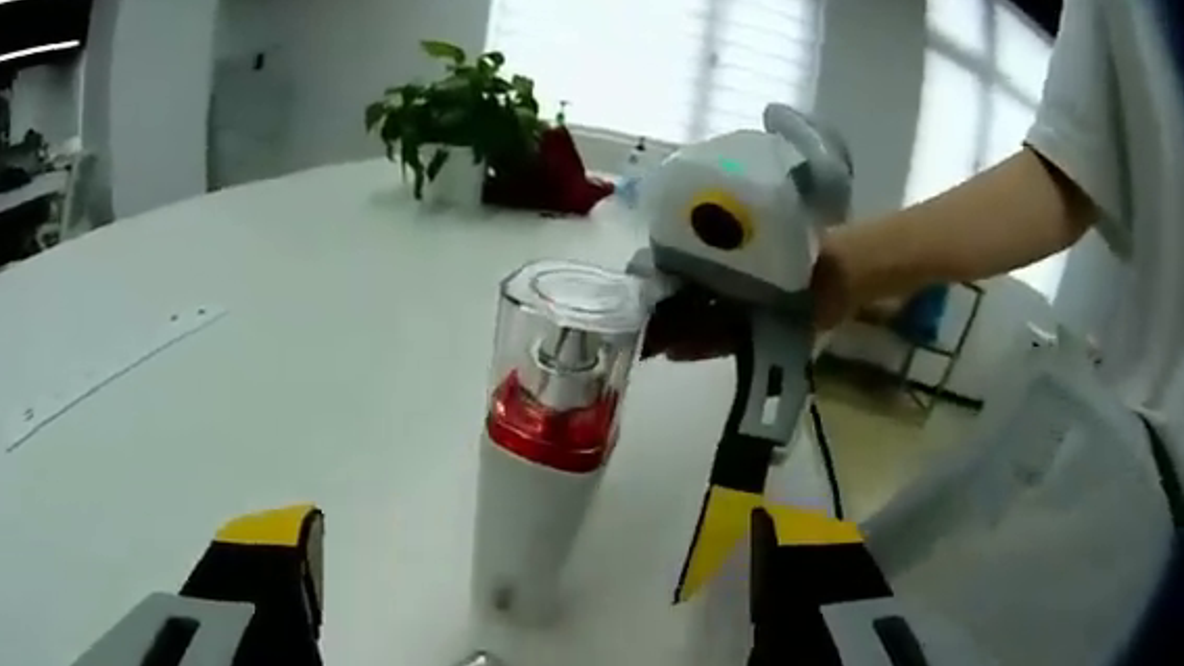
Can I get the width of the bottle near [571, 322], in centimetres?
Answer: 3.7 cm wide.
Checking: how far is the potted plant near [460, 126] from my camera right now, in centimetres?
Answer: About 77.1 cm.
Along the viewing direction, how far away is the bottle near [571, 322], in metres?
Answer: Around 0.103 m.
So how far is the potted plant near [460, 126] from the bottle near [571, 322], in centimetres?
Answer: Roughly 76.9 cm in a straight line.
